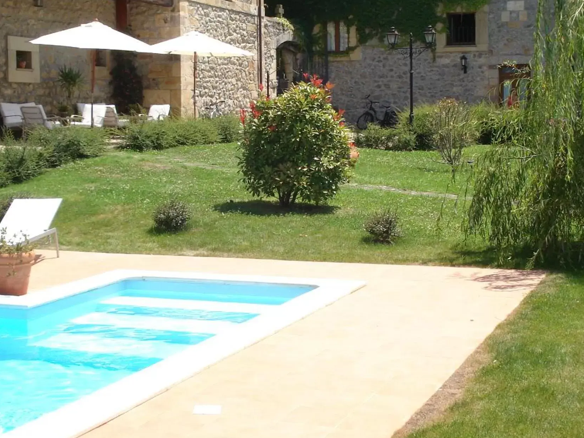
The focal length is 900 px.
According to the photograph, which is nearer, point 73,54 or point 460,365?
point 460,365

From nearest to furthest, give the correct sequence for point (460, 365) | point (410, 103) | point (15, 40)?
point (460, 365) < point (15, 40) < point (410, 103)

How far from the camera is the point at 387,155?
59.6ft

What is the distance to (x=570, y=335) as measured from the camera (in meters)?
5.76

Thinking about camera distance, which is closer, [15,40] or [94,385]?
[94,385]

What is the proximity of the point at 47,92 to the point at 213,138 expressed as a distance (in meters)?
3.54

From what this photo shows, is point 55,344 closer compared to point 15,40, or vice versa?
point 55,344

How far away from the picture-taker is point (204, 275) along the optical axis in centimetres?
839

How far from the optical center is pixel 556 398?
454 cm

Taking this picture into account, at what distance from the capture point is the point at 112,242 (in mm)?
10610

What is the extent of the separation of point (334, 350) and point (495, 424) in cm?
165

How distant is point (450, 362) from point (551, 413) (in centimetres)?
111

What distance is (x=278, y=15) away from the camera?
25.0 metres

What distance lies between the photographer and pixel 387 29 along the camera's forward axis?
25451mm

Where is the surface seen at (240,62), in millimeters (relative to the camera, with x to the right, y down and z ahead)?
(-1320, -4046, 23187)

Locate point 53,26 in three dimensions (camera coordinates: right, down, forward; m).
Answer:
(-4.89, -3.97, 18.68)

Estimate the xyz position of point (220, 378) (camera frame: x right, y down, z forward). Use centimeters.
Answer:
(-40, 90, 517)

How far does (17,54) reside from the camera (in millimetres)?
17774

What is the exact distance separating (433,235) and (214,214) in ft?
9.49

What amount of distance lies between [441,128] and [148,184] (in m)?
6.08

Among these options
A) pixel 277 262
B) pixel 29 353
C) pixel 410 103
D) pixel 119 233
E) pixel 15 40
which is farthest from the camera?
pixel 410 103

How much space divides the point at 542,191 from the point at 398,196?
4.63 meters

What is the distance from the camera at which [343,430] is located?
167 inches
